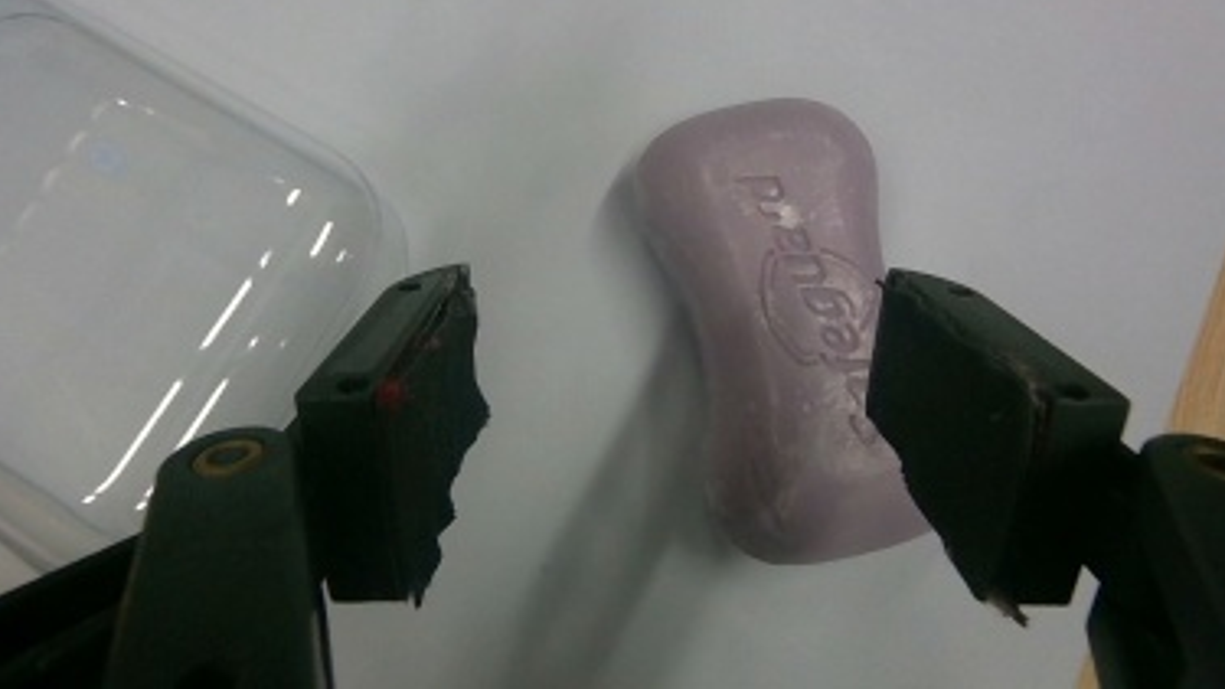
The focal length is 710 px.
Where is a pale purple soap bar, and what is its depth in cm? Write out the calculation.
Location: (752, 181)
Endpoints: (737, 109), (845, 553)
Apparent span = √((845 − 737)² + (553 − 109)²) = 457 px
True span ≈ 8.8 cm
Distance from the camera = focal length × true span ÷ apparent span = 710 × 8.8 ÷ 457 = 13.7 cm
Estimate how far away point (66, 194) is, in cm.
16.8
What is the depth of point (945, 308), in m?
0.09
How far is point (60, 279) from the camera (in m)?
0.16
